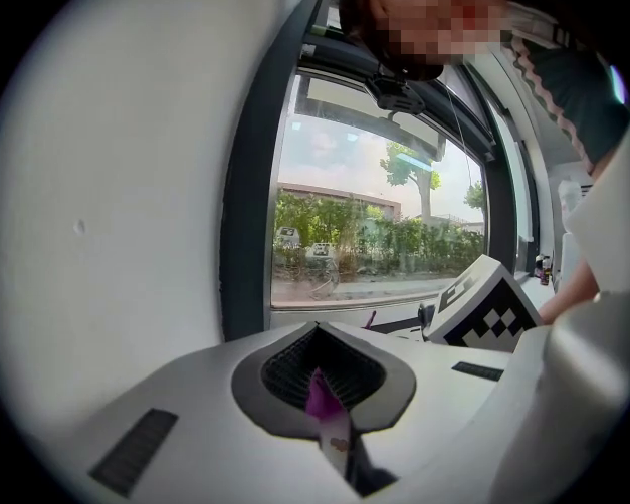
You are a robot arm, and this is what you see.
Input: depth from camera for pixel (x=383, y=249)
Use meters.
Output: approx. 0.339m
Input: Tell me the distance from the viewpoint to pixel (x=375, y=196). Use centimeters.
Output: approx. 32.6cm
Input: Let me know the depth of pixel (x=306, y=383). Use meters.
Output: approx. 0.079m
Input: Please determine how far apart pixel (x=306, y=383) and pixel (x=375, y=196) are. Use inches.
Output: approx. 14.1in
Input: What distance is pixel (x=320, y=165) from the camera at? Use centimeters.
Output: approx. 29.0cm
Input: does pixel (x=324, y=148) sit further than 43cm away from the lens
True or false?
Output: false
